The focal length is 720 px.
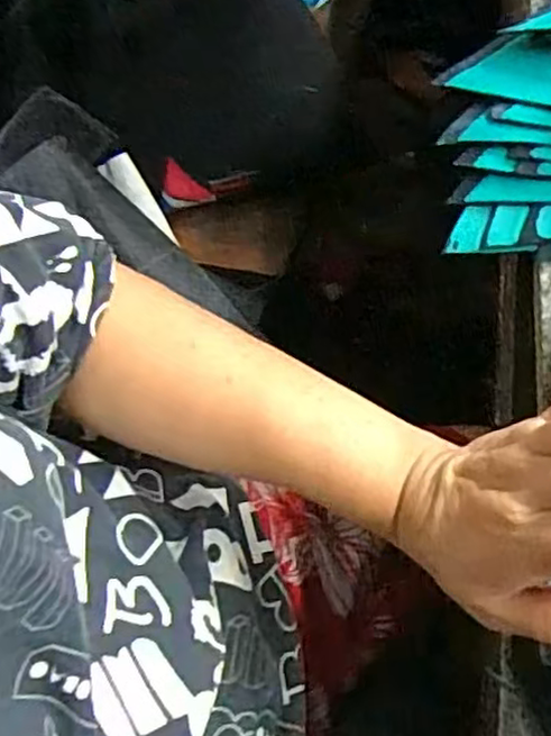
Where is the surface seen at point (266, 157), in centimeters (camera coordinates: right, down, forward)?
(-0.4, -17.6, 59.0)

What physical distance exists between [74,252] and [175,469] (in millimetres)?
175

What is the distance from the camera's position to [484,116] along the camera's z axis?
0.349m

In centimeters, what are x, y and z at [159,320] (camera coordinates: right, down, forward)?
(-5.3, -2.6, 36.8)

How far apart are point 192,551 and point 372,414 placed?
5.46 inches

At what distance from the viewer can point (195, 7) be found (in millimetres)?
503

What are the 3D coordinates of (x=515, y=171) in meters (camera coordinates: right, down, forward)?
(0.120, -0.098, 0.336)

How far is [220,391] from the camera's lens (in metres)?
0.361

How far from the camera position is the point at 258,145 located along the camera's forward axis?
0.586 meters

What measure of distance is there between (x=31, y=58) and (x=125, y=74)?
2.97 inches

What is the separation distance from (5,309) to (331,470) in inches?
6.14

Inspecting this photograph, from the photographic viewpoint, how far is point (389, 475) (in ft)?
1.107

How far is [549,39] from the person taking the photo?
1.093 ft

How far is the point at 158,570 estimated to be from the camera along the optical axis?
38.5 cm

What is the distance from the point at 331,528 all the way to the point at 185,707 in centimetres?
17.2

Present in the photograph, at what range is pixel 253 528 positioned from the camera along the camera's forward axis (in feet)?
1.567

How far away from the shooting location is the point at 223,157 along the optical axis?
59.3cm
